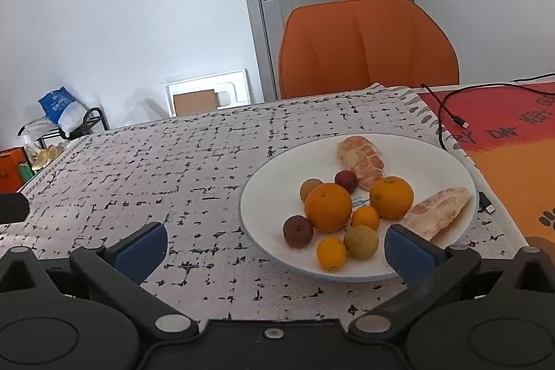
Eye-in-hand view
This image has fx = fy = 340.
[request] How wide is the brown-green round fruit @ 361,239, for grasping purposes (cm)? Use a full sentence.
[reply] From the image, the width of the brown-green round fruit @ 361,239 is estimated at 2.6 centimetres.
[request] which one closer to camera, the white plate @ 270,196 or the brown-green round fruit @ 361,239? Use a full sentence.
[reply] When the white plate @ 270,196 and the brown-green round fruit @ 361,239 are compared by distance to the camera, the closer is the brown-green round fruit.
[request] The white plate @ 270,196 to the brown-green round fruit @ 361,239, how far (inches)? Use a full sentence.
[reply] A straight line from the white plate @ 270,196 to the brown-green round fruit @ 361,239 would be 4.1 inches long.
